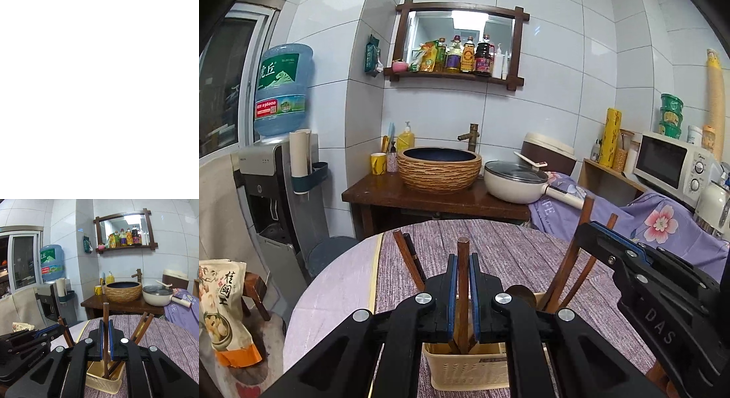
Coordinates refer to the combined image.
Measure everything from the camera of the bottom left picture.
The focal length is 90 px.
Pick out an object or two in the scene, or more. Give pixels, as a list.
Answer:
- basket (103, 384)

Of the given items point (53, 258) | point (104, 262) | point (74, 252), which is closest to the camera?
point (53, 258)

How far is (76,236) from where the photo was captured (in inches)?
32.07

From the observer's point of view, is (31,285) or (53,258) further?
(31,285)

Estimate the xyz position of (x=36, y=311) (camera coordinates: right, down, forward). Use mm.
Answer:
(-786, 163, 968)

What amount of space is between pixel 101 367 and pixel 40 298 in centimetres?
106.5

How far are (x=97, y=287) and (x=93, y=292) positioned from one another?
8.7 centimetres

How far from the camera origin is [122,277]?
114.5 cm

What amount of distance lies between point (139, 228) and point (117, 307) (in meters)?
0.982

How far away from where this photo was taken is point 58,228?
2.881 ft

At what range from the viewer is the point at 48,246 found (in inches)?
29.69

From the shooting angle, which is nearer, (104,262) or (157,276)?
(157,276)

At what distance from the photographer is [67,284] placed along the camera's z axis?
1.002 metres

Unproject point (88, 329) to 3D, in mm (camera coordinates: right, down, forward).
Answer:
(-62, 174, 511)

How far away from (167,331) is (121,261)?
0.949 metres

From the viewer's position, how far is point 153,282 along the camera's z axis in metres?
0.973

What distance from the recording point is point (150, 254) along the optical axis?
885mm

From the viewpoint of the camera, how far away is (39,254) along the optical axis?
942mm
